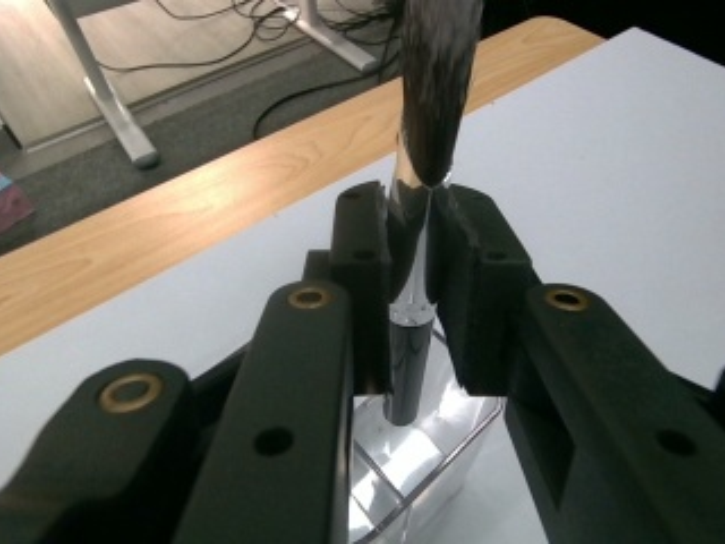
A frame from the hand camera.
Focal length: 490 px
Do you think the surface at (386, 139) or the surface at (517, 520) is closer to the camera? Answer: surface at (517, 520)
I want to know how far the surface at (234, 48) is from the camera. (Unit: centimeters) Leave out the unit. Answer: 173.6
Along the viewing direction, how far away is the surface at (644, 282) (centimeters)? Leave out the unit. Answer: 27.5
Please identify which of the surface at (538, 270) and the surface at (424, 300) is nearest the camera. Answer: surface at (424, 300)
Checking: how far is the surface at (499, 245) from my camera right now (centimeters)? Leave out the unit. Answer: 8.9
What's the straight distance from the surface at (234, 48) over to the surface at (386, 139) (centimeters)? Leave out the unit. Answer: 157.1
